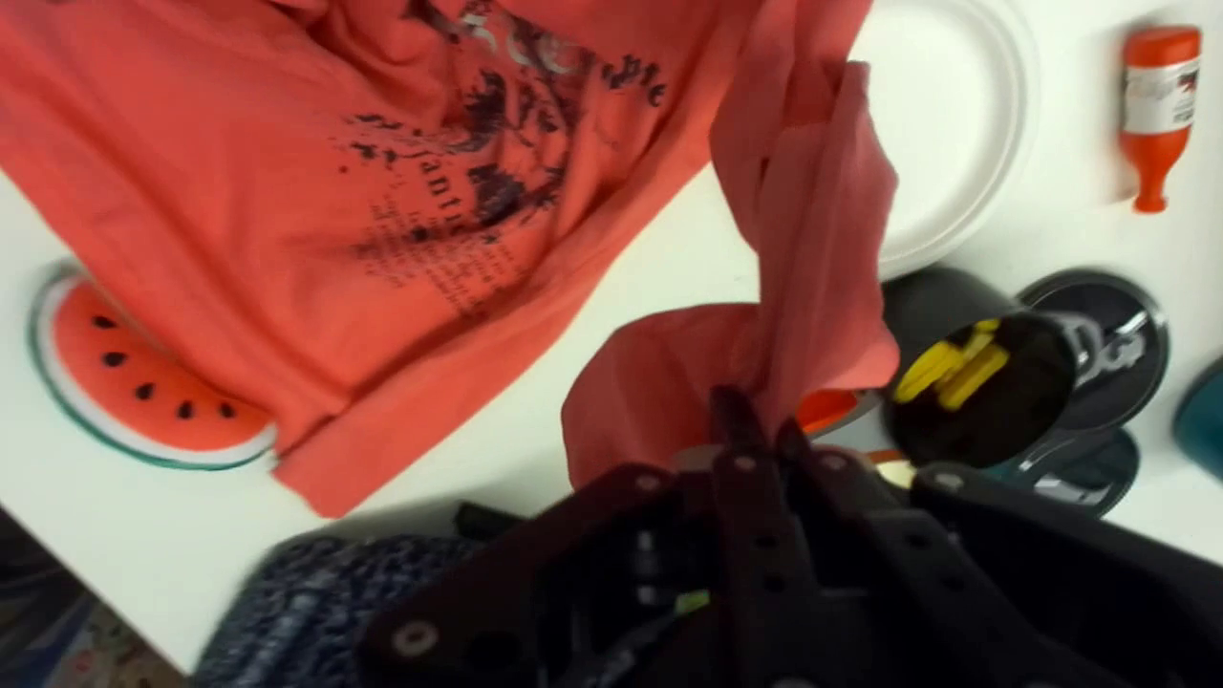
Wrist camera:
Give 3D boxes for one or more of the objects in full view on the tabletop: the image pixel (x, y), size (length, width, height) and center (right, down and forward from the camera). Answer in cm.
- watermelon slice coaster: [102, 371], [13.5, 4.1, 5.4], [-25.2, 2.4, 38.5] cm

